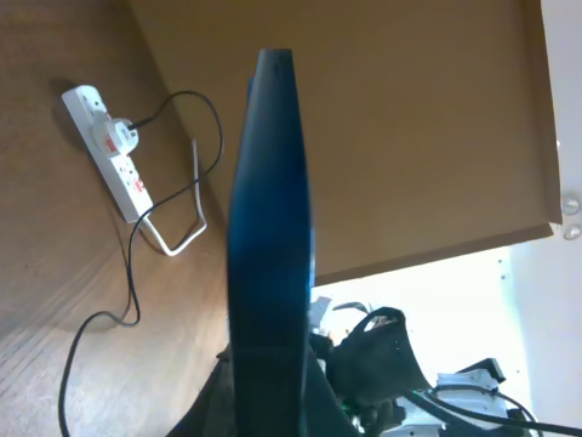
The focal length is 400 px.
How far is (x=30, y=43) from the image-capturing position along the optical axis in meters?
0.49

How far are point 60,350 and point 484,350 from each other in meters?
3.51

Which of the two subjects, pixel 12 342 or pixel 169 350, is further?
pixel 169 350

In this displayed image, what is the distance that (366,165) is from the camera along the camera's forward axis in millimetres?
910

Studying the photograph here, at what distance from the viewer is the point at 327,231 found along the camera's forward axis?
3.224 ft

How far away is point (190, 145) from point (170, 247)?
33.8 centimetres

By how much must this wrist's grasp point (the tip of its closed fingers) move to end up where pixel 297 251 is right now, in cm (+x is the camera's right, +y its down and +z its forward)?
(0.5, -2.9, -4.0)

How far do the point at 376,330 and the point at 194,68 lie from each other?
2.462ft

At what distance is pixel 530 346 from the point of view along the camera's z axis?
3.21 meters

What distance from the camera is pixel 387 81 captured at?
84.0 centimetres

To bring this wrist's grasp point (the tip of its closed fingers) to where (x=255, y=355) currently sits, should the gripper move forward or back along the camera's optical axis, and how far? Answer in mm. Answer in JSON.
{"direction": "back", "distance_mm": 37}

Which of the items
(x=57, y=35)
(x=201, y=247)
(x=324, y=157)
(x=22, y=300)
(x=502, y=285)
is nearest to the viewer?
(x=22, y=300)

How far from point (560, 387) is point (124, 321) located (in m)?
3.92

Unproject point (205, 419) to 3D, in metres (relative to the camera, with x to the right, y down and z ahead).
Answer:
(-0.013, 0.030, 0.057)

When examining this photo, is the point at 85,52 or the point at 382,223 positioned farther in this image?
the point at 382,223

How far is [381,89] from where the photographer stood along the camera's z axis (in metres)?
0.85

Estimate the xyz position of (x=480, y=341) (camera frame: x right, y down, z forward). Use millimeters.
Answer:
(1542, 1001, 3231)

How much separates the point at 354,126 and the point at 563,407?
12.288ft

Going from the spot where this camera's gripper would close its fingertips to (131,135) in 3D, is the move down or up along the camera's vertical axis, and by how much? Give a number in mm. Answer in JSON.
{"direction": "up", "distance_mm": 155}

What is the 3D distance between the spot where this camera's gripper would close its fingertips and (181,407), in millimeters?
580

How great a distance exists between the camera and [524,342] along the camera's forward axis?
3.20 meters

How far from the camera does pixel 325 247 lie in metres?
1.00

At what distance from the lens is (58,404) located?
0.38 meters

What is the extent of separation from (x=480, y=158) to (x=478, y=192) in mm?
80

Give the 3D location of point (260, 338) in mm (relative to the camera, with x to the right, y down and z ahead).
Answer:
(-5, 18, 58)

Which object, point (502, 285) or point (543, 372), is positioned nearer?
point (502, 285)

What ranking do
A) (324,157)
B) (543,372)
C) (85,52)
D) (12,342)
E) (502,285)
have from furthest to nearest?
(543,372) → (502,285) → (324,157) → (85,52) → (12,342)
